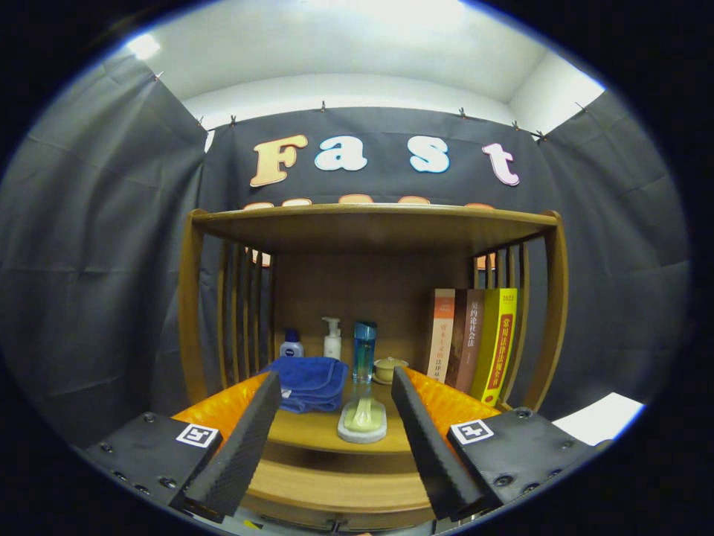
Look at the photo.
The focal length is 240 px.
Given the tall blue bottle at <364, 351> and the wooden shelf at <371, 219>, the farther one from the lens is the tall blue bottle.
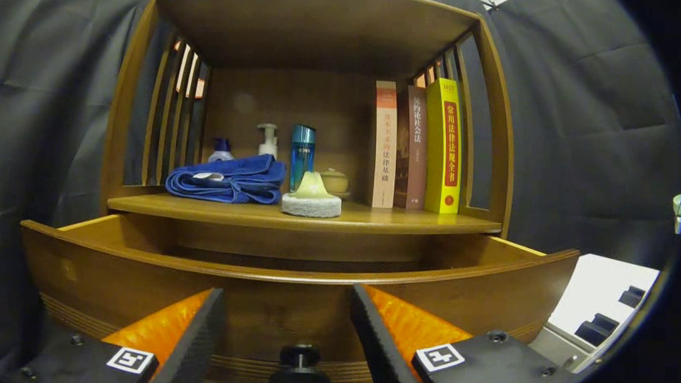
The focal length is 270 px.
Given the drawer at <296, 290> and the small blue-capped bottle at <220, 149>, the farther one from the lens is the small blue-capped bottle.
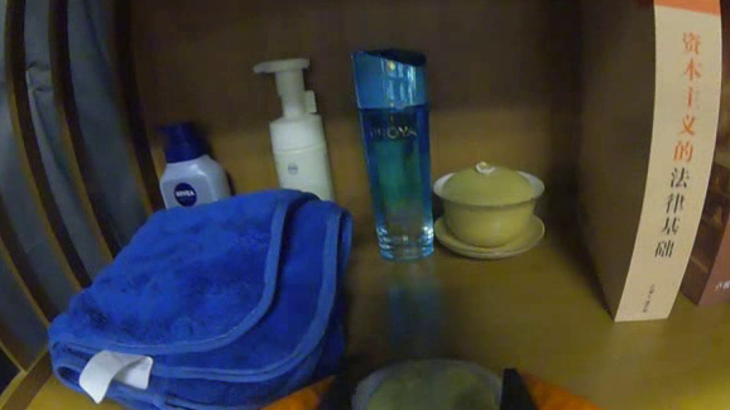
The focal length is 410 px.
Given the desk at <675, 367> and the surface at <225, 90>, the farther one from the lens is the surface at <225, 90>.
